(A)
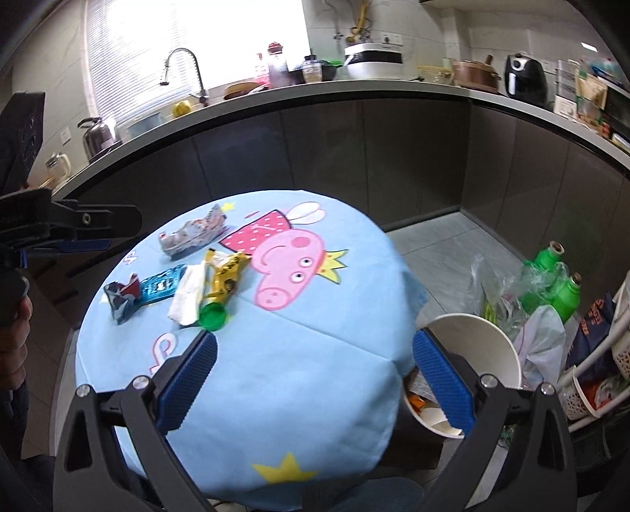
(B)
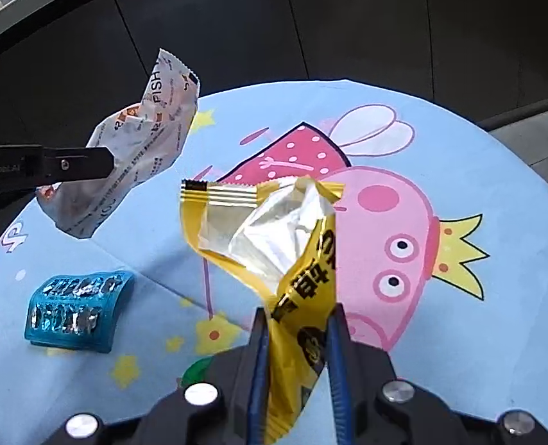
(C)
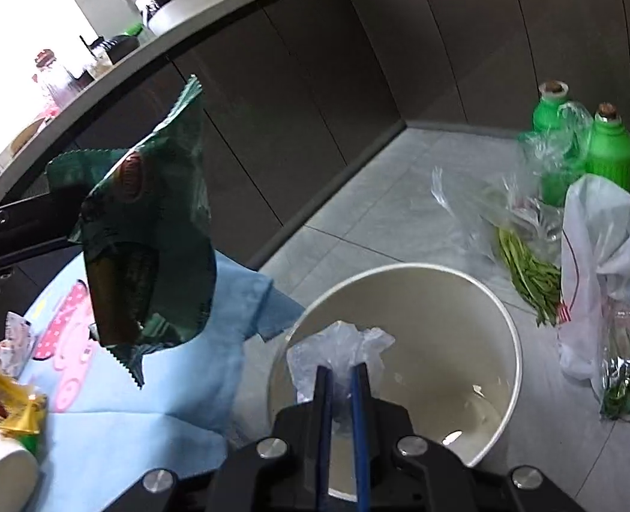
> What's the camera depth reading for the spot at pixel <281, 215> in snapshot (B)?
It's about 14.1 centimetres away.
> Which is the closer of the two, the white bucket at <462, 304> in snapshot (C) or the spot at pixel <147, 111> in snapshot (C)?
It's the white bucket at <462, 304> in snapshot (C).
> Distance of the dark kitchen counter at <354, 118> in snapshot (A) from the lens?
Looks like 86.6 centimetres.
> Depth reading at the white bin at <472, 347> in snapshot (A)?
That's 34.0 centimetres.
